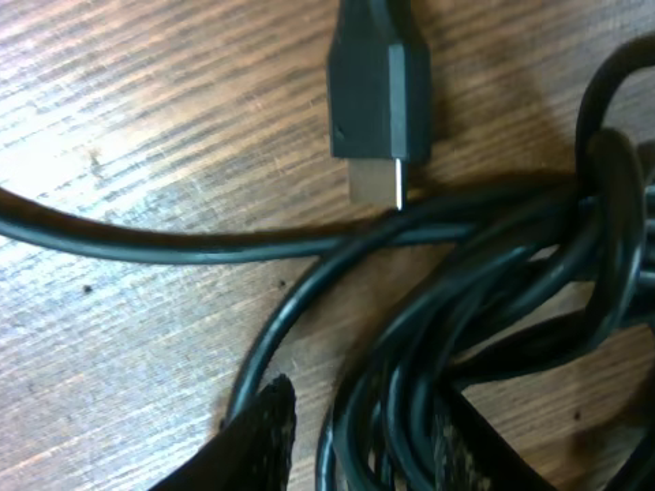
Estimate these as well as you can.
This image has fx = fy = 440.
The estimated depth of the spot at (577,78) from the camera is 0.096 meters.
Seen from the camera, the spot at (243,450) lies at a depth of 0.064 meters.
The spot at (390,240) lies at roughly 0.102 meters from the camera.
The estimated distance from the spot at (382,460) to the spot at (392,352) is 0.033 meters.
